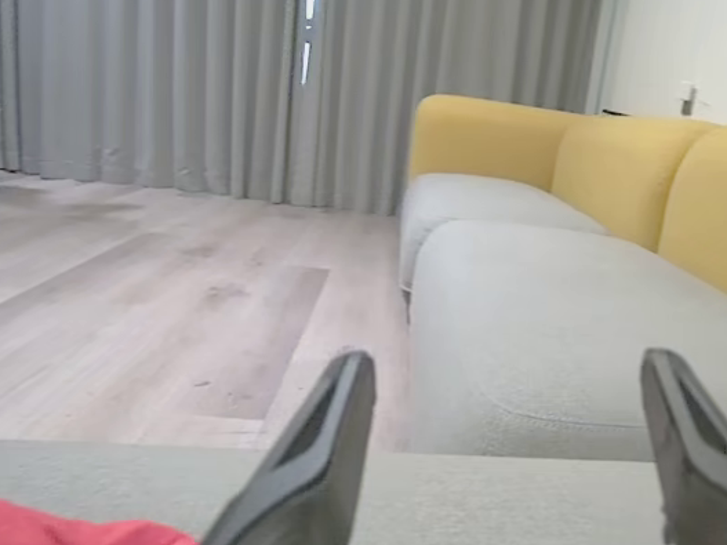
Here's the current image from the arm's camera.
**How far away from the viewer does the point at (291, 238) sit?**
Approx. 288.6 cm

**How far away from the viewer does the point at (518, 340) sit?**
Approx. 75.9 cm

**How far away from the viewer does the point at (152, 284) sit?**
Approx. 208.5 cm

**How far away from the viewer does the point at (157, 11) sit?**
Approx. 358.0 cm

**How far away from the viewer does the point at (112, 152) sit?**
Approx. 372.6 cm

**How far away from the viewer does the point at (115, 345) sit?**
Approx. 159.8 cm

